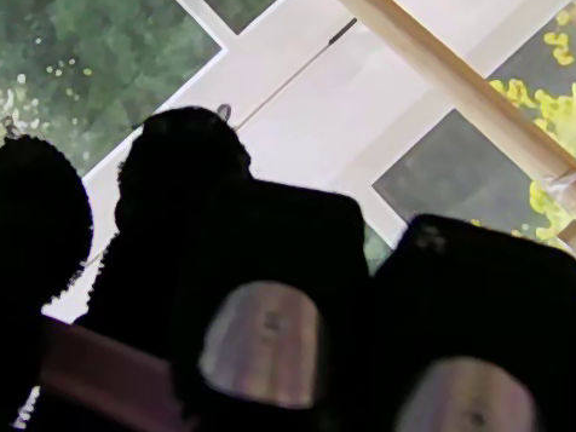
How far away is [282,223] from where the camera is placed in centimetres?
7.9

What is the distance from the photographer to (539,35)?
45.3 centimetres

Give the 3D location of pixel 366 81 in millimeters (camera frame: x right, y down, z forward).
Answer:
(53, -97, 480)

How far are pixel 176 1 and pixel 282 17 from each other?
0.079 meters

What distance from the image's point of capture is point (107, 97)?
1.525 feet

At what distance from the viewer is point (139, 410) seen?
0.233 ft

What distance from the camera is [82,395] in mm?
72

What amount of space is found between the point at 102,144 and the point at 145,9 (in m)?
0.106

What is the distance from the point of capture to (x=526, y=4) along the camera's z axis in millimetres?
454

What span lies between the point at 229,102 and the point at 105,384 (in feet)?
1.343

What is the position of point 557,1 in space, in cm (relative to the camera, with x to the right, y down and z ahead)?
(17.2, -14.0, 45.2)

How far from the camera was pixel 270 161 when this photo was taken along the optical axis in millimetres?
472

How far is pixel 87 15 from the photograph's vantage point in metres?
0.469

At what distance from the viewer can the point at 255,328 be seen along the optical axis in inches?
2.80

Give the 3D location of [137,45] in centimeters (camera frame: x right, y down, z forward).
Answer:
(-11.0, -12.6, 46.6)
